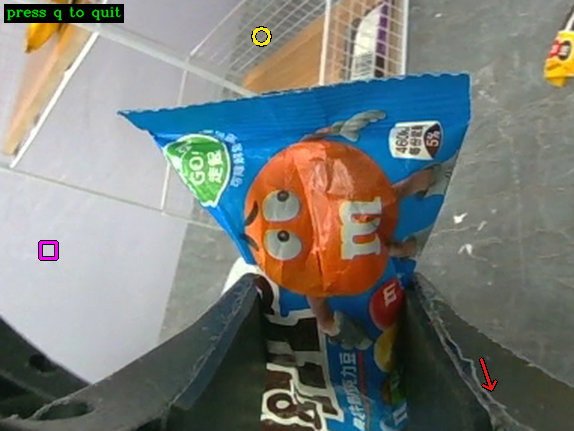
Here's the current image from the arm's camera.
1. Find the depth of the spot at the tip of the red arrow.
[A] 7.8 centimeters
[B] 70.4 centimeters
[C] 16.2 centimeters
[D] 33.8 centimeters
A
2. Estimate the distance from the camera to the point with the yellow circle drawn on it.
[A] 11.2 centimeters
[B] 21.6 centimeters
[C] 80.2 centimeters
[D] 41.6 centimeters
C
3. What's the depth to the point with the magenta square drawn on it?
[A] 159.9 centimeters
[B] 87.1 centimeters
B
